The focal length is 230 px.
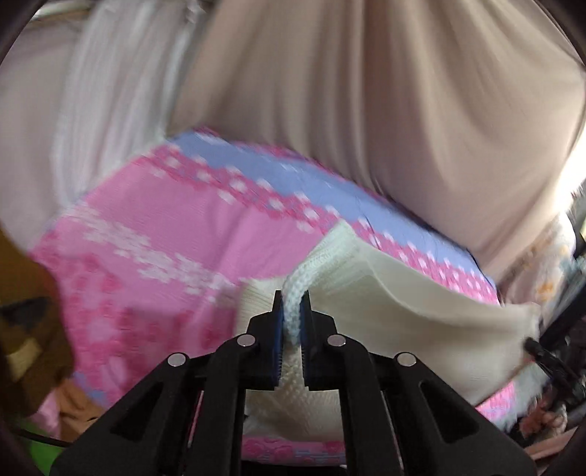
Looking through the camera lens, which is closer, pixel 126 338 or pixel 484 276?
pixel 126 338

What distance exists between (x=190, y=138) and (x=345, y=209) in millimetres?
529

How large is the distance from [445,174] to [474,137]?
0.544ft

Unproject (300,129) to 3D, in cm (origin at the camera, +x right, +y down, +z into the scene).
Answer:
(2.6, -35.9, 70.3)

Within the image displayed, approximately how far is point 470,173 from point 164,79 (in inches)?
37.43

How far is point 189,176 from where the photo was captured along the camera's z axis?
1.663 feet

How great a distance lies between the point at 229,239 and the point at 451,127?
2.201ft

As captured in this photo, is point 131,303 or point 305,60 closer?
point 131,303

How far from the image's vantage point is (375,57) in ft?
1.486

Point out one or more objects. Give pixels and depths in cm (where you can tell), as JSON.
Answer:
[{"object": "pink floral bedsheet", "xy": [152, 237], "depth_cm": 35.9}, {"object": "small cream knit sweater", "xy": [403, 304]}, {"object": "brown cloth", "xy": [23, 311]}]

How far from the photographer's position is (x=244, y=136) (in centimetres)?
72.4

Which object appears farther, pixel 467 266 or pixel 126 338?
pixel 467 266

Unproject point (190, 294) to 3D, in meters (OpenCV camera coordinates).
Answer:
(-0.157, 0.087, 0.321)

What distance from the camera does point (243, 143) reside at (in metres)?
0.743

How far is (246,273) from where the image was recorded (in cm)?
38.6

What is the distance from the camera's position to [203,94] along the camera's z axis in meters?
0.545

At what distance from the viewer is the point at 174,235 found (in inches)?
15.04

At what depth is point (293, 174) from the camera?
0.677m
